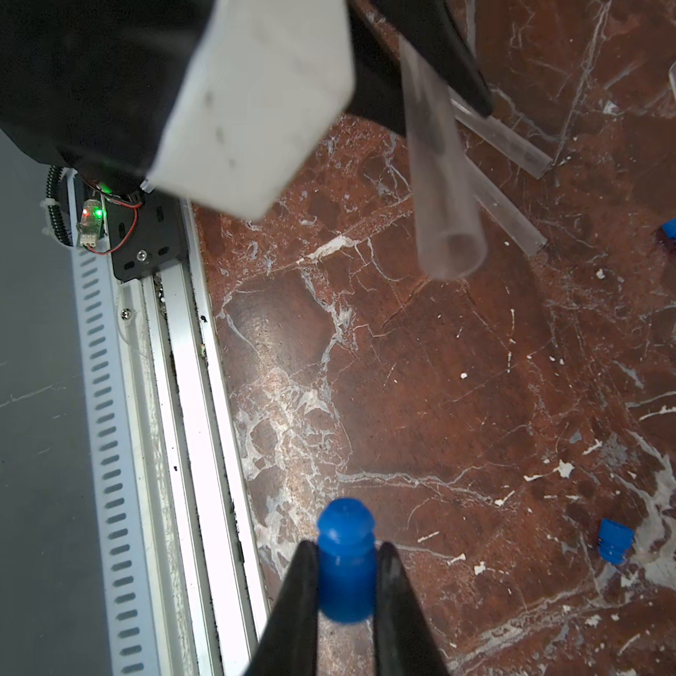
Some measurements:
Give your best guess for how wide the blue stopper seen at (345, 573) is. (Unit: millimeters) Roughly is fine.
13 millimetres.
